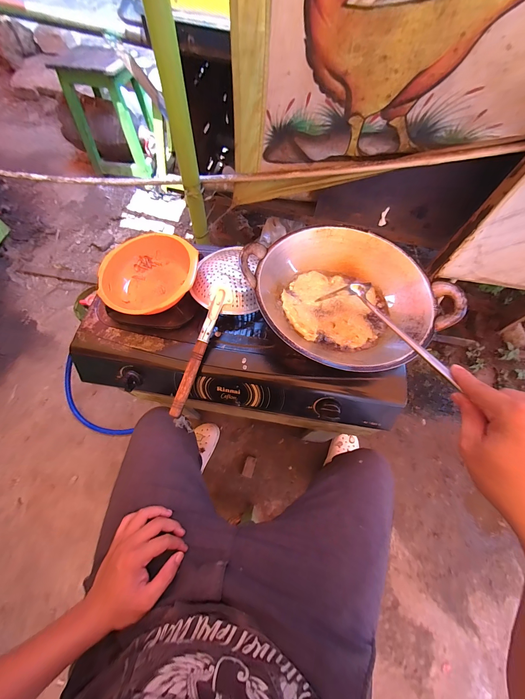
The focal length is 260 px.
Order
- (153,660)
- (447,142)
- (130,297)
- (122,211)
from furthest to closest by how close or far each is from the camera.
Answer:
1. (122,211)
2. (447,142)
3. (130,297)
4. (153,660)

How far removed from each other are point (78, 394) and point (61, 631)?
3.102 feet

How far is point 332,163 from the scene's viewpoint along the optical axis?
0.775 m

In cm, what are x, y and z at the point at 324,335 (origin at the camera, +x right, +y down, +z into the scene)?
(11.7, -2.7, 50.0)

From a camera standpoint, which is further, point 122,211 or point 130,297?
point 122,211

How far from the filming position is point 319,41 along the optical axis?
21.61 inches

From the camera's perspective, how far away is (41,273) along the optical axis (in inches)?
51.62

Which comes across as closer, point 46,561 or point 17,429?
point 46,561

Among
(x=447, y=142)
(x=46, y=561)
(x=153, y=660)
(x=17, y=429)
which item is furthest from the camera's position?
(x=17, y=429)

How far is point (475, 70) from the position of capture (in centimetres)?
55.7

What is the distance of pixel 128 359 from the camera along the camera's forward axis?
0.558 metres

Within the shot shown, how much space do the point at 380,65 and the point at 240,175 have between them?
42.2 cm

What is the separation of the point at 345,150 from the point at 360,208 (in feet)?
1.051

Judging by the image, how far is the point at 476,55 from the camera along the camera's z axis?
1.757ft

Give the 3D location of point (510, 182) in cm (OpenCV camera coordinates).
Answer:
(64.8, -43.7, 69.1)

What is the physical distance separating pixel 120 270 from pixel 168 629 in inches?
23.69

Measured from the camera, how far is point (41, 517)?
2.986 feet

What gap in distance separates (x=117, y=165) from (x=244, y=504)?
67.51 inches

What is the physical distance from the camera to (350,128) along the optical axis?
692 millimetres

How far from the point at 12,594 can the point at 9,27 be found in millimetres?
2655

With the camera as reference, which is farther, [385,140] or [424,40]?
[385,140]

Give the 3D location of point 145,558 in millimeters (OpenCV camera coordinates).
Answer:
(-164, 292, 369)

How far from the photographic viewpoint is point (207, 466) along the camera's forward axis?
3.290 ft
